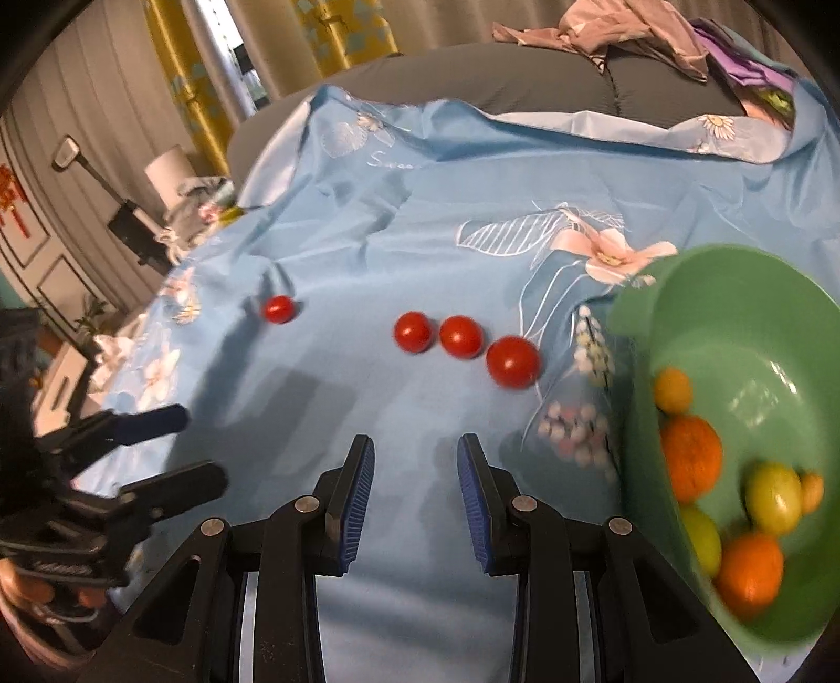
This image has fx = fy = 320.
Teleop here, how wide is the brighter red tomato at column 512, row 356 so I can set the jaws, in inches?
Around 1.2 in across.
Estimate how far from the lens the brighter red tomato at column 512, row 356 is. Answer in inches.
Approximately 6.9 in.
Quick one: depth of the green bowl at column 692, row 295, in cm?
The green bowl at column 692, row 295 sits about 12.5 cm away.
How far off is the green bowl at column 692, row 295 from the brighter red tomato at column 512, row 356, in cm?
11.2 cm
